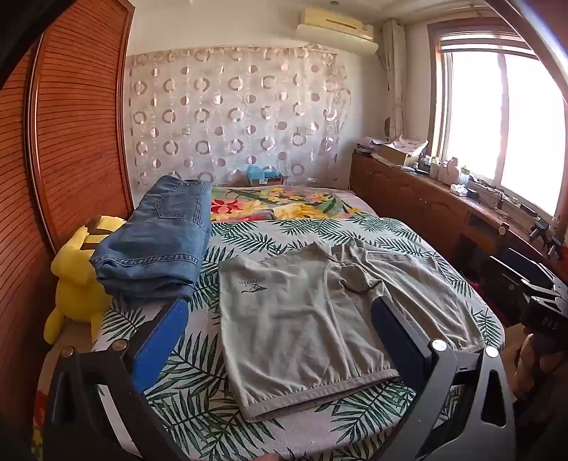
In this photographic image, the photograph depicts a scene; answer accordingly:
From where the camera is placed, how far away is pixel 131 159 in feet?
5.728

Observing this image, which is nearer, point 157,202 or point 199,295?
point 199,295

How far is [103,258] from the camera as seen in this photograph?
0.228m

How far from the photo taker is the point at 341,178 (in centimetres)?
225.6

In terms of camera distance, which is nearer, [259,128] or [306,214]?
[306,214]

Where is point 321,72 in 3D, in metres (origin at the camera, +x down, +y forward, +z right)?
(-1.614, 1.662, 0.419)

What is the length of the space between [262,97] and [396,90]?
1308 mm

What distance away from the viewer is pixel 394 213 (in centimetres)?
165.2

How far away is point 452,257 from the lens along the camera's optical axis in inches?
43.52

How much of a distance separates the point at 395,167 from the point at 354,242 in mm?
1533

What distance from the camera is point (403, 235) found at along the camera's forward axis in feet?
1.577

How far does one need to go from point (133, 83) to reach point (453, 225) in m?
2.891

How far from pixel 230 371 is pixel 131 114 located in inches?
91.52

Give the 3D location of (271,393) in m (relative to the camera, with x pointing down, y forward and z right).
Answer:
(0.151, 0.175, -0.006)

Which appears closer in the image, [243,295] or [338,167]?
[243,295]

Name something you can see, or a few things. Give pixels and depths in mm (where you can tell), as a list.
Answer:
- yellow plush toy (76, 280)
- cluttered wooden cabinet (426, 199): 1291 mm
- wooden wardrobe (71, 142)
- floral blanket (284, 206): 1225 mm

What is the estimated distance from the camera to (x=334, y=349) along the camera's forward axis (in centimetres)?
22.4

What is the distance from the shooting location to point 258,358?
8.46 inches
